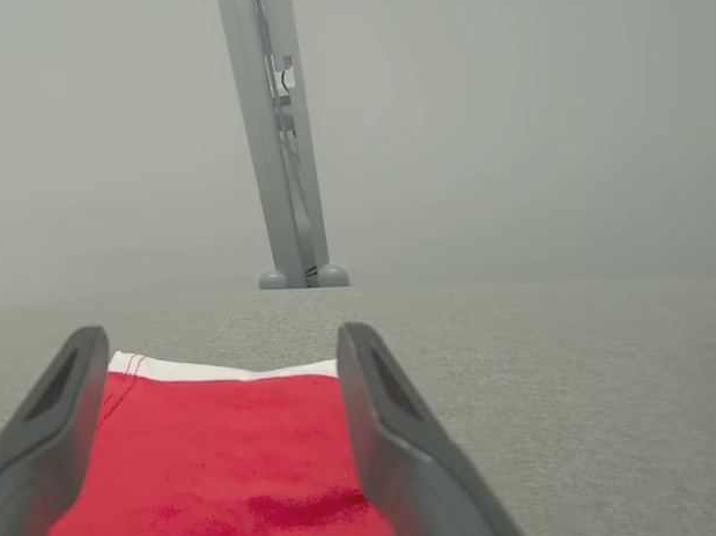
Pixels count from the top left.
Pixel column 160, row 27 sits 588 millimetres from the camera.
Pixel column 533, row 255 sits 677 millimetres from the camera.
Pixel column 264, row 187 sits 674 millimetres from the camera.
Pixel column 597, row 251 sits 663 millimetres from the camera.
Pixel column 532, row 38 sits 568 millimetres from the camera.
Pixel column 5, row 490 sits 65 millimetres from the camera.
